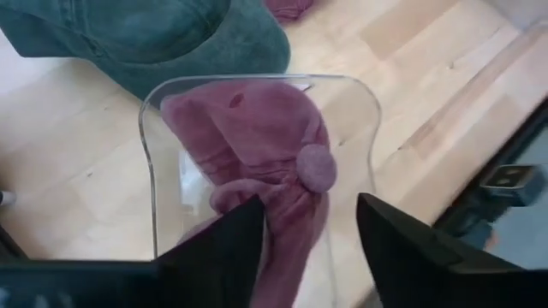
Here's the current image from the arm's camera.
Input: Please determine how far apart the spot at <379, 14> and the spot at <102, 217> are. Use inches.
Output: 15.6
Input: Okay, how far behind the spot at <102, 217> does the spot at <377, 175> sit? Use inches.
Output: 2.7
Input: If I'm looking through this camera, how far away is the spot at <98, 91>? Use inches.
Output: 10.7
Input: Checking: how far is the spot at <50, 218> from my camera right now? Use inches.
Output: 9.8
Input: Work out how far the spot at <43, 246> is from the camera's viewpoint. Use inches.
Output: 9.7
